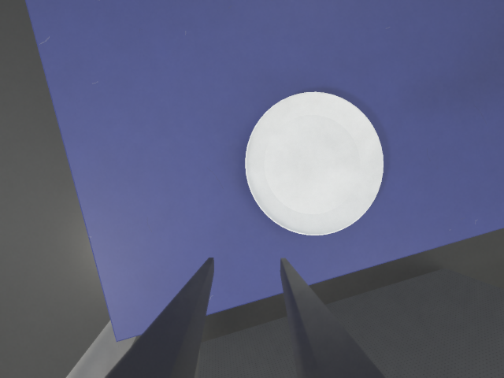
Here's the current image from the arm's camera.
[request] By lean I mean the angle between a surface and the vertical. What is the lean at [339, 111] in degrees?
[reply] 67
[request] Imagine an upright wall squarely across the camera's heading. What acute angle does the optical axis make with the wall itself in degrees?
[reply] 7
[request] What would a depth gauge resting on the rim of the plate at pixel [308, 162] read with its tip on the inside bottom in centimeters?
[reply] 1.3
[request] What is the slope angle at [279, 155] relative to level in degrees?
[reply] 0
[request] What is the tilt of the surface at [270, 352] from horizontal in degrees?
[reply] 90
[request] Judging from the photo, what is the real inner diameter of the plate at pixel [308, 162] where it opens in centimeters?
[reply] 18.0
